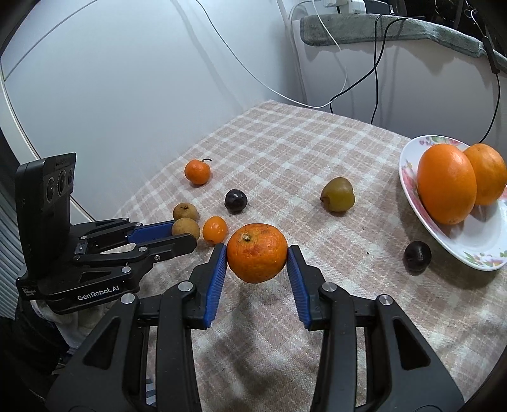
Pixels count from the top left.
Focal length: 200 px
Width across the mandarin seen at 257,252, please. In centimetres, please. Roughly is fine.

4 cm

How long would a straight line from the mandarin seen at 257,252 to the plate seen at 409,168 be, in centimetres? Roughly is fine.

17 cm

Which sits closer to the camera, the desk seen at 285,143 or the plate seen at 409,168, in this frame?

the plate

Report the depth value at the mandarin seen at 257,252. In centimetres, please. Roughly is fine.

10 cm

